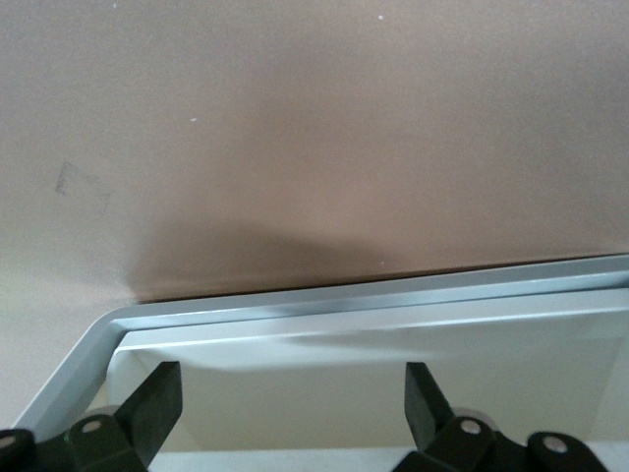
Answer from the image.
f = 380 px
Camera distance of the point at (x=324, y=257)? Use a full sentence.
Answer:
In this image, the depth of the point at (x=324, y=257) is roughly 18.8 cm.
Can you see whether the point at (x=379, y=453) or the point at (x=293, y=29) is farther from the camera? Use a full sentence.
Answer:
Of the point at (x=379, y=453) and the point at (x=293, y=29), the one with the larger depth is the point at (x=379, y=453).
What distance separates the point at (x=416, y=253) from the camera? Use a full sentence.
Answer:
The z-distance from the camera to the point at (x=416, y=253) is 18.1 cm.
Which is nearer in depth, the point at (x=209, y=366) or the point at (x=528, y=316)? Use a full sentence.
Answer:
Of the point at (x=209, y=366) and the point at (x=528, y=316), the shallower in depth is the point at (x=528, y=316).
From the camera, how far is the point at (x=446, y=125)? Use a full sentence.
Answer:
The range from the camera to the point at (x=446, y=125) is 14.5 cm.
